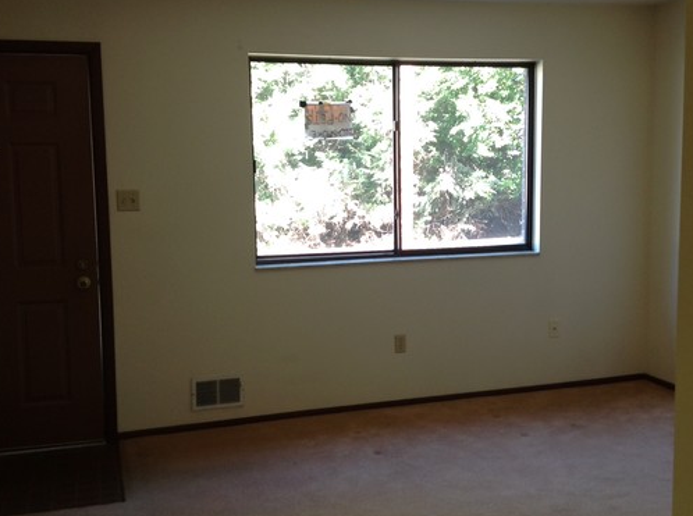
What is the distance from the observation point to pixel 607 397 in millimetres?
4785

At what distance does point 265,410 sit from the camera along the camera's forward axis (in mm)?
4472

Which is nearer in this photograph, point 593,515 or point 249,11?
point 593,515

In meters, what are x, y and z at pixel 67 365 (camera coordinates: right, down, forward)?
(-1.43, 0.55, 4.15)

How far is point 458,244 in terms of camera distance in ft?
15.8

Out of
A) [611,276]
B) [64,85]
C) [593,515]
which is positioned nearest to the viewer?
[593,515]

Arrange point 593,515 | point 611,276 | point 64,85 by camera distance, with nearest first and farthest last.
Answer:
point 593,515
point 64,85
point 611,276

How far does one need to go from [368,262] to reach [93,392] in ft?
5.33

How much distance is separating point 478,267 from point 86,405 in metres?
2.31

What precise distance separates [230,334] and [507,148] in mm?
1992

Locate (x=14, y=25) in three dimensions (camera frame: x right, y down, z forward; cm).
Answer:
(-160, -112, 393)

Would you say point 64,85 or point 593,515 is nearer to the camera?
point 593,515

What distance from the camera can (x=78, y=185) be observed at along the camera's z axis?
4.07m

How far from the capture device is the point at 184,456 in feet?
13.0

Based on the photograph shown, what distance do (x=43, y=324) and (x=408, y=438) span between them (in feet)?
6.37

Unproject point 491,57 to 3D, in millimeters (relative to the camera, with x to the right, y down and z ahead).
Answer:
(851, -1172, 4662)

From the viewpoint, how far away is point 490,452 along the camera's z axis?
12.8 feet

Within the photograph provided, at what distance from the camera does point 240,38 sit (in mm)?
4236

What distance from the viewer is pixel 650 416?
4413 millimetres

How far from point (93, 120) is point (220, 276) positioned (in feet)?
3.34

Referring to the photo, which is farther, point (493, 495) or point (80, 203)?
point (80, 203)

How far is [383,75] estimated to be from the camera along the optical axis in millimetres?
4567

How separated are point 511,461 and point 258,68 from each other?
2434 millimetres
